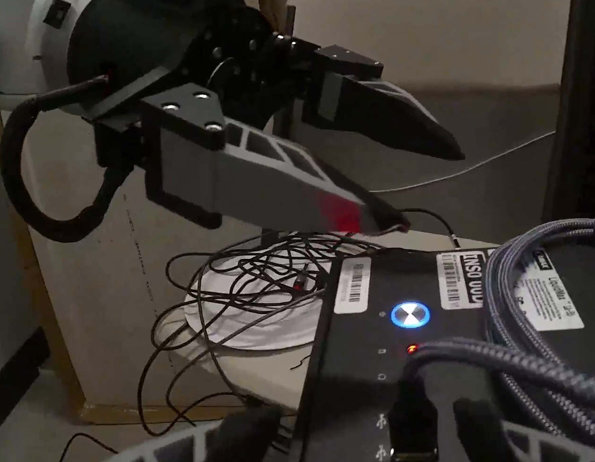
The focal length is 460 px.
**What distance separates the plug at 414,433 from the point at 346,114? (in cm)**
16.9

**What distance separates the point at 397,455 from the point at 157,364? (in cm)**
105.4

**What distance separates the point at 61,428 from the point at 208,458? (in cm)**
127.7

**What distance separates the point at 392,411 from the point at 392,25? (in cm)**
68.9

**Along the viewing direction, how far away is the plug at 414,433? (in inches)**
5.5

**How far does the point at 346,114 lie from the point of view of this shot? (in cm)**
24.9

